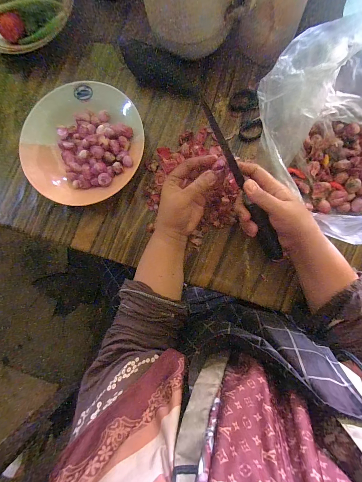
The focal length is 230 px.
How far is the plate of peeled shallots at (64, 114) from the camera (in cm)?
38.7
